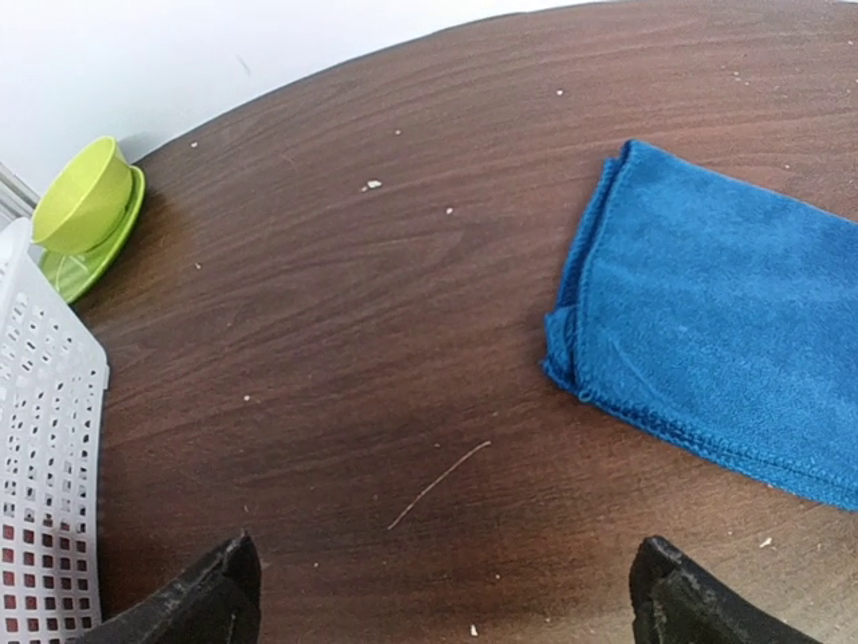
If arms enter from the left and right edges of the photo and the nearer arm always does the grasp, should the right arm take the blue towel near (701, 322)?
yes
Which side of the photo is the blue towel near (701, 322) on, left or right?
right
